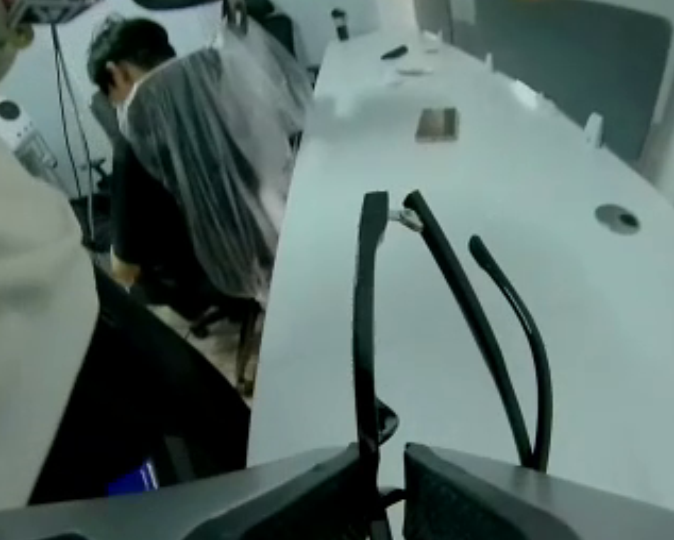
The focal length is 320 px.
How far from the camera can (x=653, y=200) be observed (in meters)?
0.353

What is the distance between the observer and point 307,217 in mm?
522

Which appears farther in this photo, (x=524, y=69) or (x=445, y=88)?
(x=445, y=88)

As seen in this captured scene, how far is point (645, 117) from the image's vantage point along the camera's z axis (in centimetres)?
33.6

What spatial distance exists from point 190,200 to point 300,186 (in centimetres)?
25.8

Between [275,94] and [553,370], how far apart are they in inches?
30.77

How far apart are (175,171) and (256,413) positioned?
52.1 centimetres

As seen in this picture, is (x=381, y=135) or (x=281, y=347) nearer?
(x=281, y=347)

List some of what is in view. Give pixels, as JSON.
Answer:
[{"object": "glasses", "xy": [368, 315]}]

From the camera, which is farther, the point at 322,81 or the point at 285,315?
the point at 322,81

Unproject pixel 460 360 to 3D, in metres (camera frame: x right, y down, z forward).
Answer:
(0.119, 0.088, 0.288)

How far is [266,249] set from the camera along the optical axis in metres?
0.821

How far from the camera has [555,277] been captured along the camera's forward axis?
12.60 inches

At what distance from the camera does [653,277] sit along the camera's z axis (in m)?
0.275

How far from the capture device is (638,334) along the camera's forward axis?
0.241m

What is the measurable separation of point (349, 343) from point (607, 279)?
31.3cm

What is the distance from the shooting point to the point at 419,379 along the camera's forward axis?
286mm

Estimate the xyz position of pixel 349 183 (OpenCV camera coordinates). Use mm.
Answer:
(21, -154, 563)
